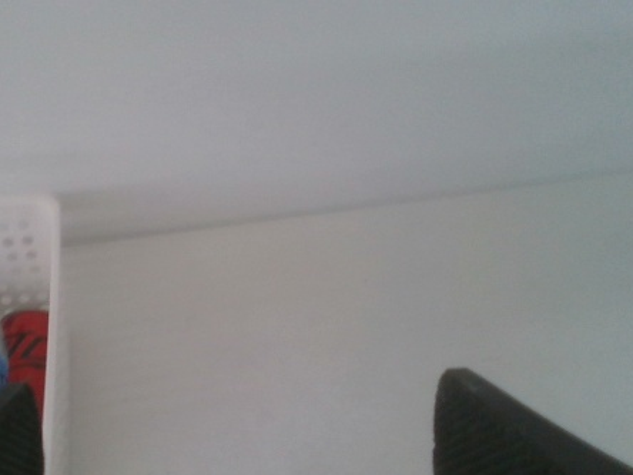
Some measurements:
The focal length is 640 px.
The side-to-side move that centers the gripper on the red can located at <27, 354> is 6 inches left.
In the pointing direction, the distance still to close between the jaws and the red can located at <27, 354> is 13 inches.
